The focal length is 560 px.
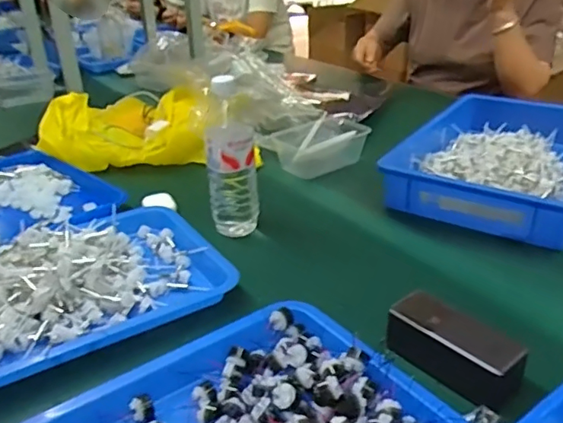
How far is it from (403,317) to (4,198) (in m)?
0.706

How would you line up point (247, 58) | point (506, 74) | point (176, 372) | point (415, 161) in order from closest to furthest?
point (176, 372) < point (415, 161) < point (247, 58) < point (506, 74)

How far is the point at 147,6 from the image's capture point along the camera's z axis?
1.746 meters

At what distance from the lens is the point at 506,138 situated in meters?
0.984

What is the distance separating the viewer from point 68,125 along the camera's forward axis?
3.654 ft

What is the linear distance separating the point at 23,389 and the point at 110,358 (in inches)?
3.52

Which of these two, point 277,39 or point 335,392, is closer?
point 335,392

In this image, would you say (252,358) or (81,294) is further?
(81,294)

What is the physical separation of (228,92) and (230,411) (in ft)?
1.463

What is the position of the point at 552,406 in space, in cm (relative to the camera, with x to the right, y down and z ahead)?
(21.7, 15.6, 44.4)

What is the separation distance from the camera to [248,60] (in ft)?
4.050

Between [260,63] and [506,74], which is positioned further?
[506,74]

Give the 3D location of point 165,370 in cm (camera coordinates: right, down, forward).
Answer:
(-11.3, 15.5, 54.2)

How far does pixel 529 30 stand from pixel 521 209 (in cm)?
80.2

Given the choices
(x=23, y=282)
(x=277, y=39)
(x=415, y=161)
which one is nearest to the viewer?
(x=23, y=282)

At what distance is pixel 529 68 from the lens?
137.0 cm

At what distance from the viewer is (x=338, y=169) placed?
1052 mm

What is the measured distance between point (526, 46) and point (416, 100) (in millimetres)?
347

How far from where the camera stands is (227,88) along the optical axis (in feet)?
2.538

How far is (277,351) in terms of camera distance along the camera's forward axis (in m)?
0.544

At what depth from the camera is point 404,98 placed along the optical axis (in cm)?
124.6

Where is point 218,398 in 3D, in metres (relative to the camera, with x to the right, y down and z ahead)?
(-0.059, 0.175, 0.521)

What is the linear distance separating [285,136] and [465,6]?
804 mm
